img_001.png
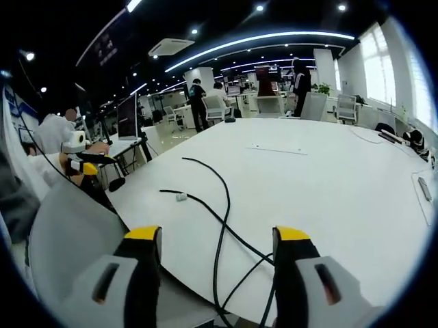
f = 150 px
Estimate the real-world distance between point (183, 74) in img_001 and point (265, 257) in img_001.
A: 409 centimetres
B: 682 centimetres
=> B
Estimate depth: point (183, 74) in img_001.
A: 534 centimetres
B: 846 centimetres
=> A
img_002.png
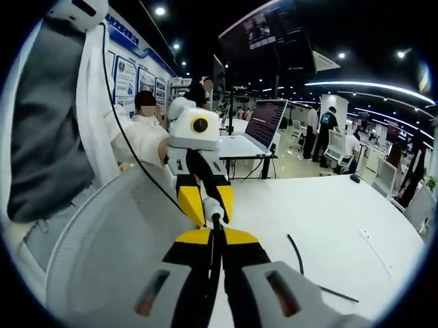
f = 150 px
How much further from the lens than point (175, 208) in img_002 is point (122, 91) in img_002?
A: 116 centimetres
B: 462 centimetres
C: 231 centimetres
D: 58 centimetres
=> A
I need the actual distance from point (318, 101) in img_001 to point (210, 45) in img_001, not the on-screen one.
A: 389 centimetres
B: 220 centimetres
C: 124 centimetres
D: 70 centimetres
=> A
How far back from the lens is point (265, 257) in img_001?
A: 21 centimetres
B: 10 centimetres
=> A
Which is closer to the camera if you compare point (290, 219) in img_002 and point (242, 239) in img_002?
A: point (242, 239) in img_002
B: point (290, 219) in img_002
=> A
